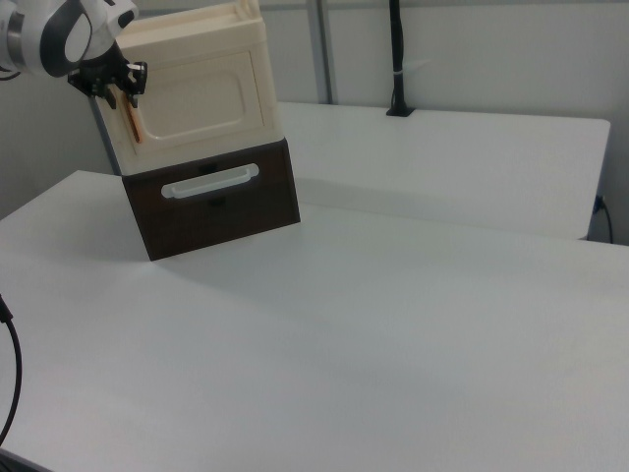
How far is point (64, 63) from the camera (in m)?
0.82
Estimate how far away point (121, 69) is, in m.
1.01
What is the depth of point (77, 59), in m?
0.84
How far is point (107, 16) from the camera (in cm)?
92.6
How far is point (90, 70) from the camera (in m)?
0.97
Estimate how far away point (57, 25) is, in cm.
79.3
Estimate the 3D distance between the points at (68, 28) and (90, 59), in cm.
15.3
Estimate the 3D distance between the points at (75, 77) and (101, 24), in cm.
16.5
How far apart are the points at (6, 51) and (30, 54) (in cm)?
3.5
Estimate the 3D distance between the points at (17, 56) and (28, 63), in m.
0.02
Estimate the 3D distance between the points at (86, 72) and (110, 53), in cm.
5.4
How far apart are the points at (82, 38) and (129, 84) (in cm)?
24.6
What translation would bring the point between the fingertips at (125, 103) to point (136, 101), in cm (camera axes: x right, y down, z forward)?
2.5, 0.0, -1.5
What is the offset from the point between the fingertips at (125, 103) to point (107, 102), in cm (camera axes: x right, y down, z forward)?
-2.7, 0.2, -1.9
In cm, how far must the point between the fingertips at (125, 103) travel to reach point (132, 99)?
3.5
